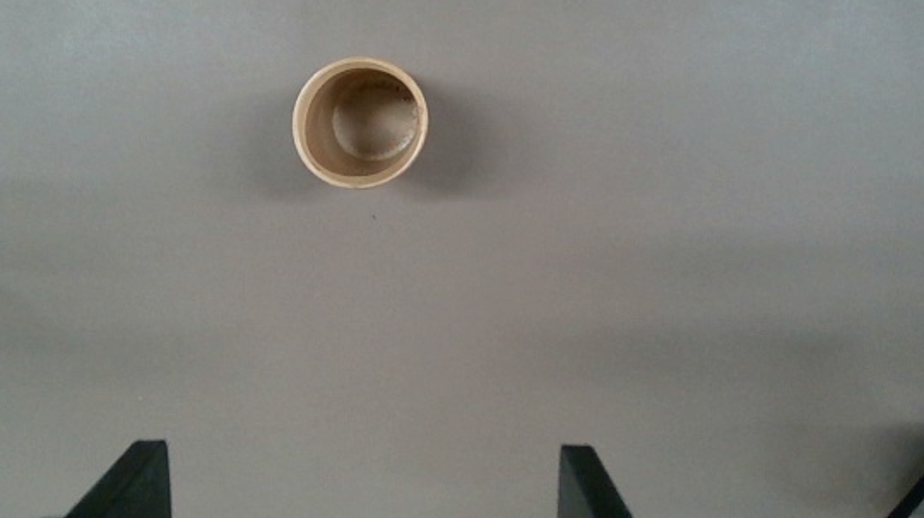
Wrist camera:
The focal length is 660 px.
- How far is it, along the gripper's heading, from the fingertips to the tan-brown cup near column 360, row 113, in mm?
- 364 mm.
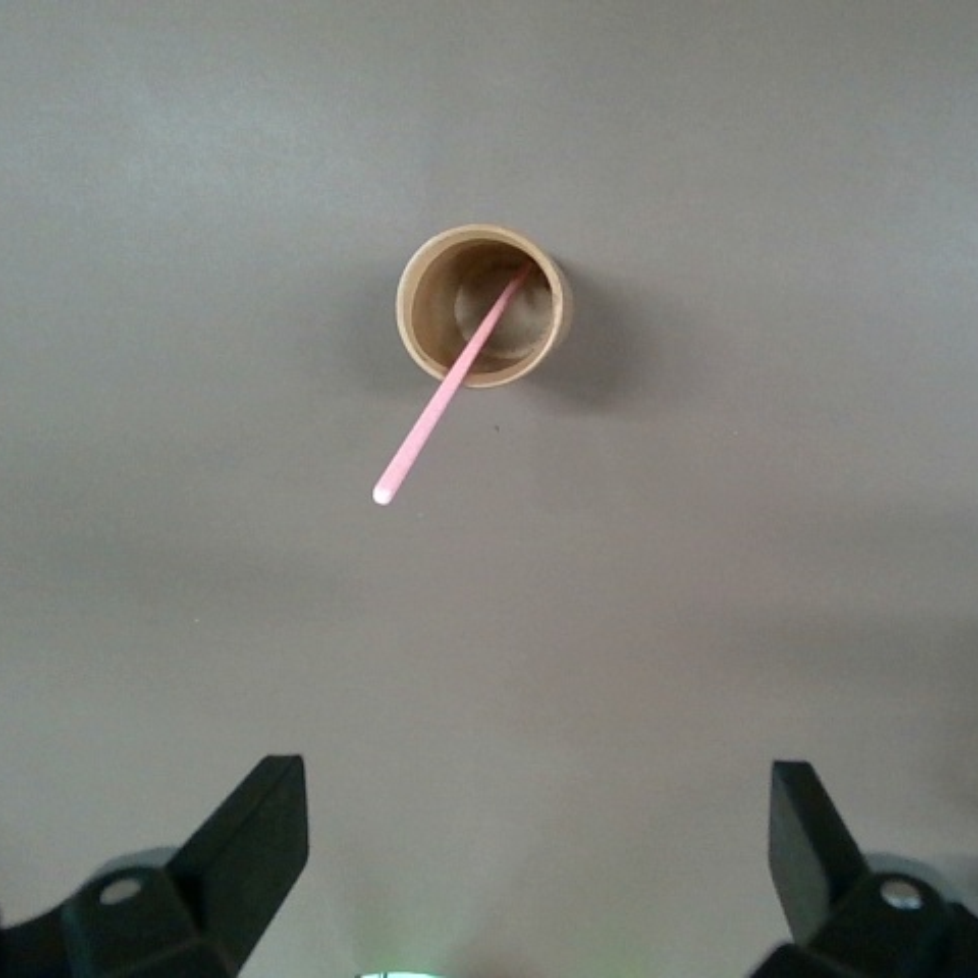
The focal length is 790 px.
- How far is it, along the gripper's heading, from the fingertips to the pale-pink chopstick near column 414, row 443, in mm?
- 194 mm.
